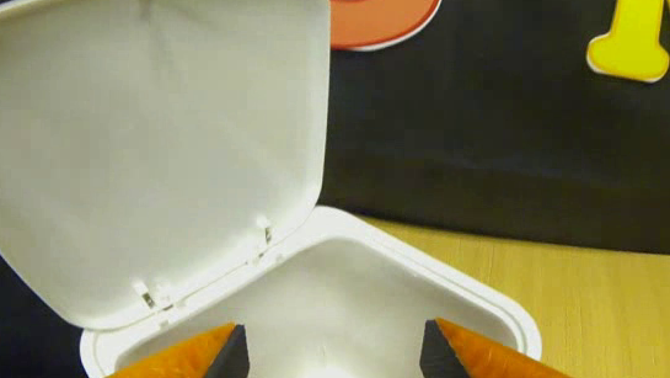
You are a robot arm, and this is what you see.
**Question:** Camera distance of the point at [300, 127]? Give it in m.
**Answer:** 0.234 m

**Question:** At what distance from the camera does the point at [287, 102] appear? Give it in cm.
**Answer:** 21.7 cm

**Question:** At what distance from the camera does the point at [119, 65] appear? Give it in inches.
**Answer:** 5.3 in

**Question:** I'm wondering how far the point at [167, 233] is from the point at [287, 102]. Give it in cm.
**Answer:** 10.5 cm

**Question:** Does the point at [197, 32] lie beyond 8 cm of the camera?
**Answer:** Yes

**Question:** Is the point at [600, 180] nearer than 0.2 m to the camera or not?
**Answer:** No

